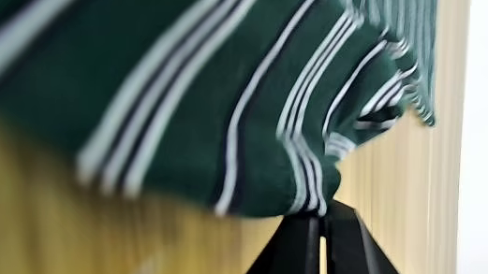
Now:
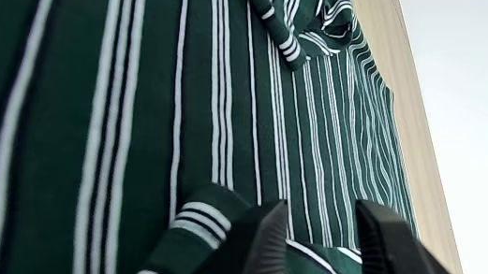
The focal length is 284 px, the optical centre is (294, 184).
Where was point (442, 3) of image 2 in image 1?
out of view
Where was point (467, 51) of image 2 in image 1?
out of view
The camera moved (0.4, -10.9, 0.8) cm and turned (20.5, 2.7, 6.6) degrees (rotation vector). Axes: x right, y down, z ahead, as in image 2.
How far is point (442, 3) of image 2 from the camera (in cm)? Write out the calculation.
Match in image 1: out of view, so can't triangulate
Depth ≈ 73.3 cm
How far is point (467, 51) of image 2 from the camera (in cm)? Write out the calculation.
Match in image 1: out of view, so can't triangulate
Depth ≈ 69.2 cm
